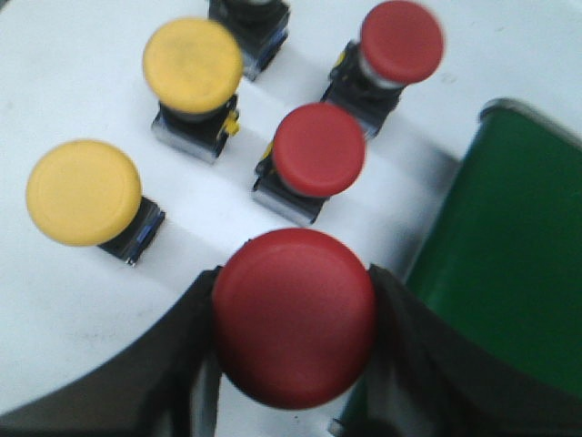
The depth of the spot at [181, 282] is 0.230 m.
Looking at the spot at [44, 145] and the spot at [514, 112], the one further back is the spot at [44, 145].
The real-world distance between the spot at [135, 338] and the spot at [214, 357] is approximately 0.130 m.
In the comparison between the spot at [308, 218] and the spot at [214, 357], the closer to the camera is the spot at [214, 357].
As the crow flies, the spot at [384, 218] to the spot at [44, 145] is 0.186 m.
